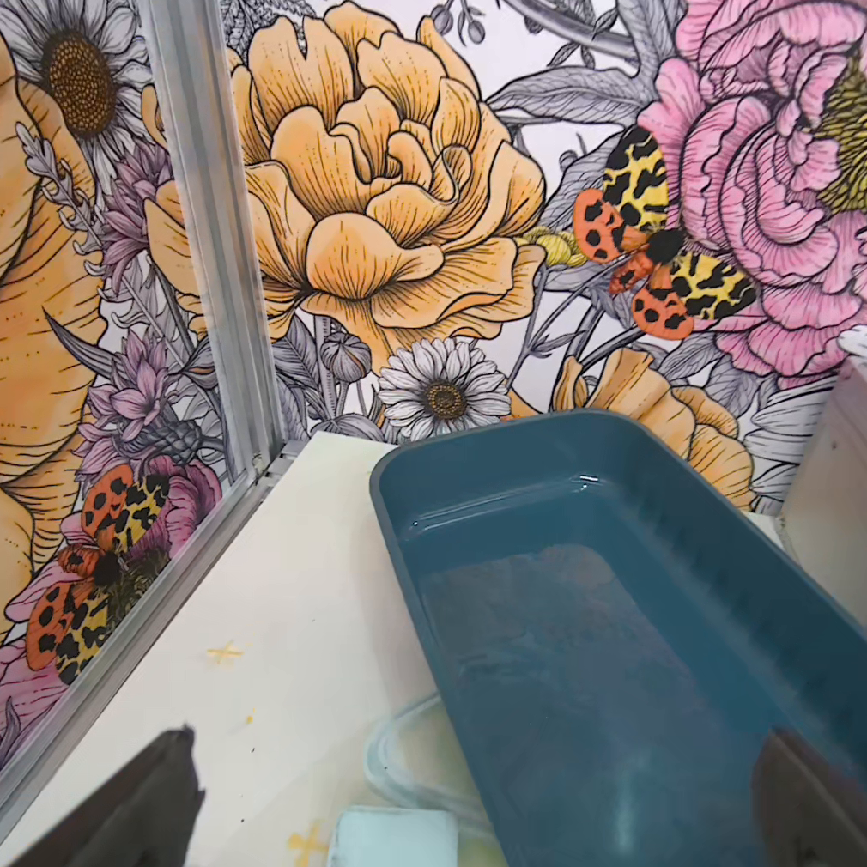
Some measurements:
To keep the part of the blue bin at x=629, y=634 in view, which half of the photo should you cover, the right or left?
left

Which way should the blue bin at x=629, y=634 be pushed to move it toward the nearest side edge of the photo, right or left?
right

